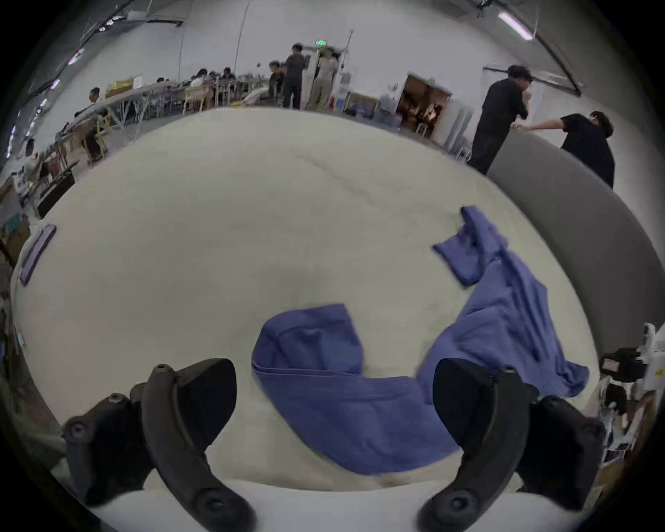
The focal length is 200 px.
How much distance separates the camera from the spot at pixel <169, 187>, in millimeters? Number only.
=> 256
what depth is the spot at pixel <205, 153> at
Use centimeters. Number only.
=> 36
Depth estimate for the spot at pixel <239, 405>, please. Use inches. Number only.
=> 5
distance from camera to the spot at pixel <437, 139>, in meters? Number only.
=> 5.06
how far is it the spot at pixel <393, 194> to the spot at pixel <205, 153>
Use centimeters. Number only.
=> 45
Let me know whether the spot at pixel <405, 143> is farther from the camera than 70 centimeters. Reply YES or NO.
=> YES
